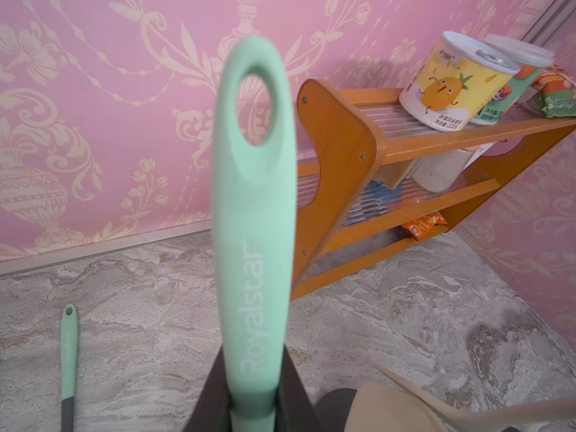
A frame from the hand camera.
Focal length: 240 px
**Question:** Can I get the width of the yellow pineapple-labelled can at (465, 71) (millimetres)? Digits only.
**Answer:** 69

